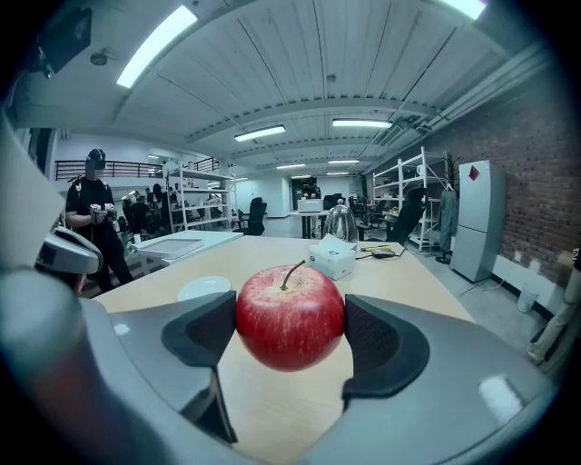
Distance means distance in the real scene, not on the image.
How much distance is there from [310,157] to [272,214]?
2716 millimetres

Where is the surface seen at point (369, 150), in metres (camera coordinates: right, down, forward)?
(2.749, -2.738, 4.058)

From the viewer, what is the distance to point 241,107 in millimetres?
2013

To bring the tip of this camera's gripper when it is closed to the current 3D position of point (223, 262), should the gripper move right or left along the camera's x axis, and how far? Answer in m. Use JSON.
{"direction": "left", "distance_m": 0.278}

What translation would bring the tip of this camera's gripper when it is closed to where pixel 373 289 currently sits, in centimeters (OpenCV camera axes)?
(22.9, 11.1, 21.5)

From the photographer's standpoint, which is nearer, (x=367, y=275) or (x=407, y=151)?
(x=367, y=275)

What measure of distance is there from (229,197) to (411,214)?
461.9 centimetres

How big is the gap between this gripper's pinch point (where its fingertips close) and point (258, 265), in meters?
0.432

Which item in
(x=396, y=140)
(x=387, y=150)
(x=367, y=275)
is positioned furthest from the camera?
(x=387, y=150)

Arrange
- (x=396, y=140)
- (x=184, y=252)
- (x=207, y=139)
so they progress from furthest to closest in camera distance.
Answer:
(x=207, y=139)
(x=396, y=140)
(x=184, y=252)

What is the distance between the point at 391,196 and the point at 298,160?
11.592 ft

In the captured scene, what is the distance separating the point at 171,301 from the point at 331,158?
566.9 centimetres

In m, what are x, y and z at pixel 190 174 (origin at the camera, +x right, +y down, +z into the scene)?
(-2.402, -1.274, 2.716)

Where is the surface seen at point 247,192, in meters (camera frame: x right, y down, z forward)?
(-1.892, -1.527, 5.666)

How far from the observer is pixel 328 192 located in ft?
16.618

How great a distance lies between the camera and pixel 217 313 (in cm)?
6.6

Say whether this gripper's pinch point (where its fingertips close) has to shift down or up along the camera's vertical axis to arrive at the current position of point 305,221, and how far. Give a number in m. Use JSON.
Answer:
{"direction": "up", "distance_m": 0.199}

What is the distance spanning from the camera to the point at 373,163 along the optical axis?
173.85 inches

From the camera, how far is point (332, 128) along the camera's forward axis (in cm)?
299.5

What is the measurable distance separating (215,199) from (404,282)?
13.711 ft

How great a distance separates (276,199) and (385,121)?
4351mm

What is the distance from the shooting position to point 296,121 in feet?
8.829

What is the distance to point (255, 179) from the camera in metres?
5.507

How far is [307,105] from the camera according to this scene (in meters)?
1.976

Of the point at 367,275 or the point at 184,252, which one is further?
the point at 184,252

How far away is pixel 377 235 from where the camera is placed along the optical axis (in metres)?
3.386
